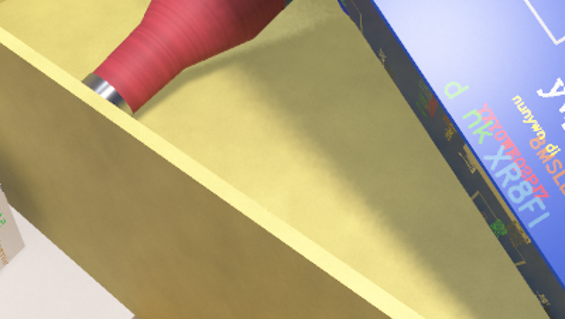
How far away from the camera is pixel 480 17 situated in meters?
0.299

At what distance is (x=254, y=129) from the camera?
1.583 ft

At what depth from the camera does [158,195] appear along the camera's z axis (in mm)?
313

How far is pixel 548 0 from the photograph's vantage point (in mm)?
298

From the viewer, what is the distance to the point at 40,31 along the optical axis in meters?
0.569

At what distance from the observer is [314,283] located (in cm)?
26.1

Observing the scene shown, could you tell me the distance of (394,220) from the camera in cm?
42.6

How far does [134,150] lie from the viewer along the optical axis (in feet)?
1.009
